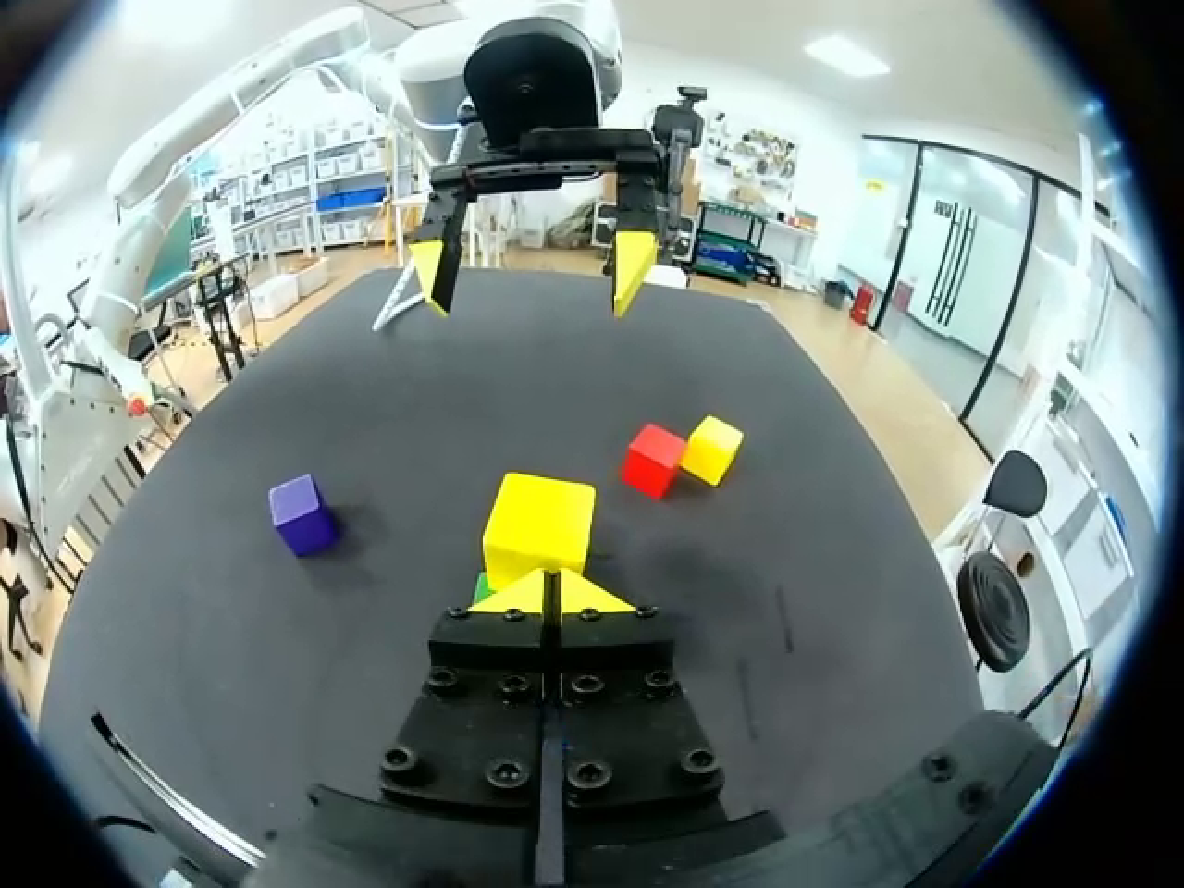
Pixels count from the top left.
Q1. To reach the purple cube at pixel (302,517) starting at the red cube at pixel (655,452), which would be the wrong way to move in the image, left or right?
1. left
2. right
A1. 2

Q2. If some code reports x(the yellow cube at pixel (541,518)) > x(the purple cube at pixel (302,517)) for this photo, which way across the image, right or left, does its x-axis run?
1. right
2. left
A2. 1

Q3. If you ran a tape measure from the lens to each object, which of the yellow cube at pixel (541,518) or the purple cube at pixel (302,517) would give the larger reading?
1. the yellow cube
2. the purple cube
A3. 2

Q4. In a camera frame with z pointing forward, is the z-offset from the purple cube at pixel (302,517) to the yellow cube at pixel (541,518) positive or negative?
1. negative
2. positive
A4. 1

